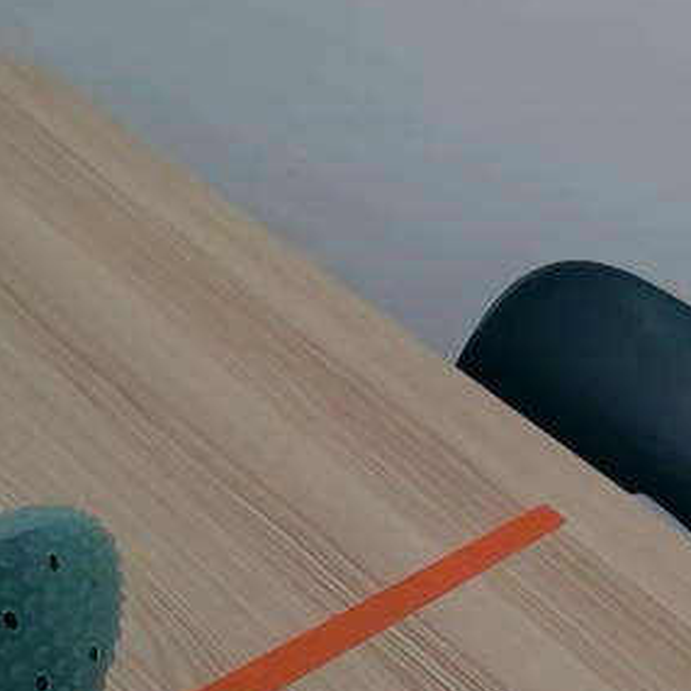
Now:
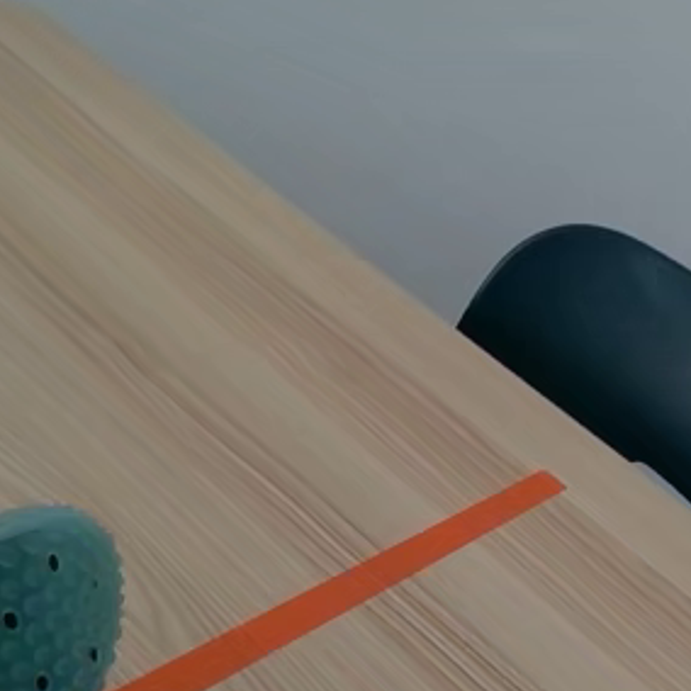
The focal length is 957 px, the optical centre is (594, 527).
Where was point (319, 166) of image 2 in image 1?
[319, 209]
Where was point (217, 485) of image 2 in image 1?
[221, 526]
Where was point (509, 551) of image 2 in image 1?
[511, 585]
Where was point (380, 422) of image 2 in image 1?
[382, 460]
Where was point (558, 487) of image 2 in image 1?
[559, 521]
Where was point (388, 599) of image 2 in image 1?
[391, 636]
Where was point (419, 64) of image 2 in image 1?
[416, 107]
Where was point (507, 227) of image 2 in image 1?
[505, 264]
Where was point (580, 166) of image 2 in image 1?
[576, 203]
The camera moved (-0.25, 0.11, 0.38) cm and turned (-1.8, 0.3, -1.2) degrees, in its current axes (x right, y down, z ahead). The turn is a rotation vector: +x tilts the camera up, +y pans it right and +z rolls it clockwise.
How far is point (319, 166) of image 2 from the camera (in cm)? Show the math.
Match in image 1: (319, 209)
Lens distortion: small
Without the rotation = (319, 209) rotated by (1.8, -0.3, 1.2) degrees = (318, 169)
Shift in y = 169 - 166 = 3 px, too small to triangulate
Estimated depth: about 109.2 cm
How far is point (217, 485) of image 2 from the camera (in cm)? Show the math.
Match in image 1: (221, 526)
Lens distortion: small
Without the rotation = (221, 526) rotated by (1.8, -0.3, 1.2) degrees = (215, 488)
Shift in y = 488 - 485 = 3 px, too small to triangulate
Estimated depth: about 47.5 cm
